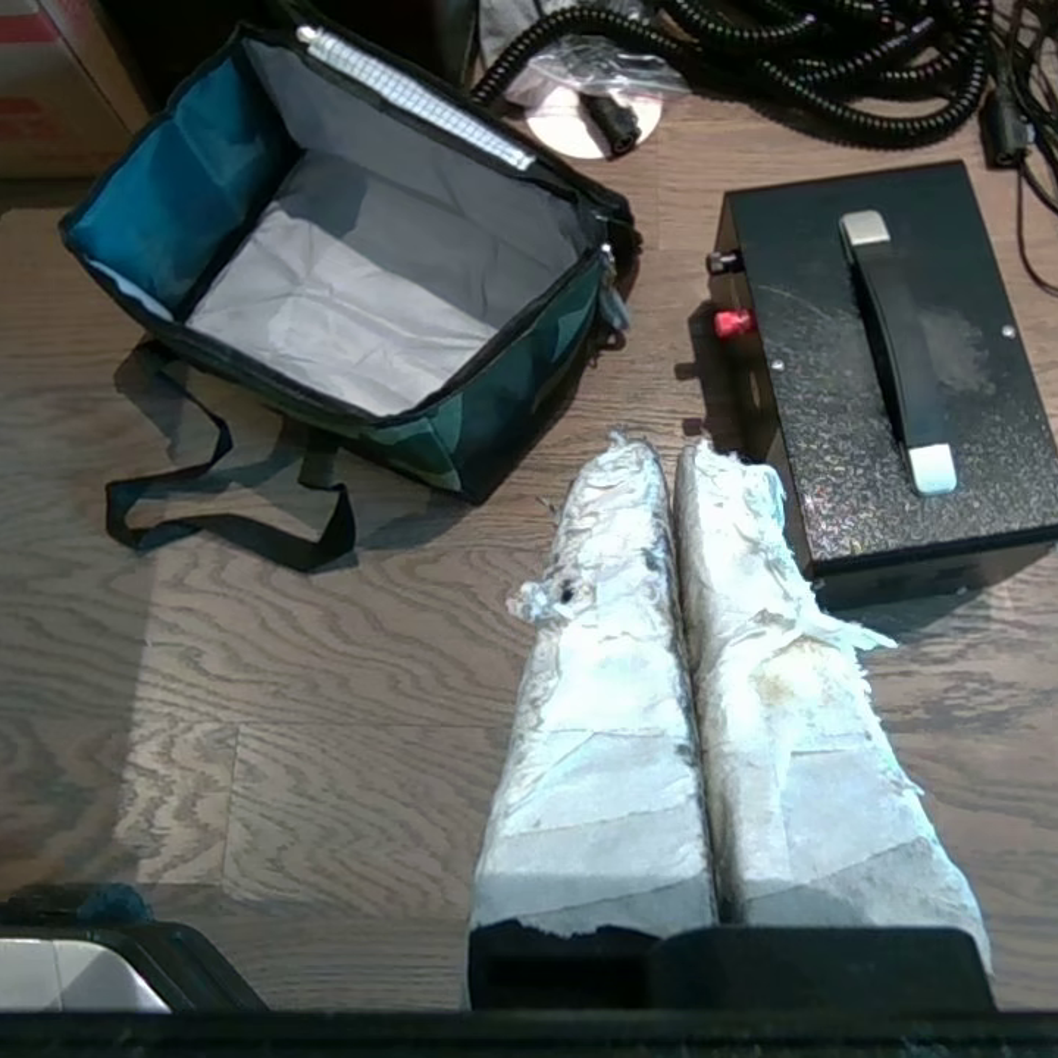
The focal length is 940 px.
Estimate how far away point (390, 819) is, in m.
0.640
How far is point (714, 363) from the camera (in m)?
0.733
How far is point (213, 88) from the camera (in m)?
0.630
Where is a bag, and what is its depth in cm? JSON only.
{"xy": [356, 252], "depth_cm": 75.9}
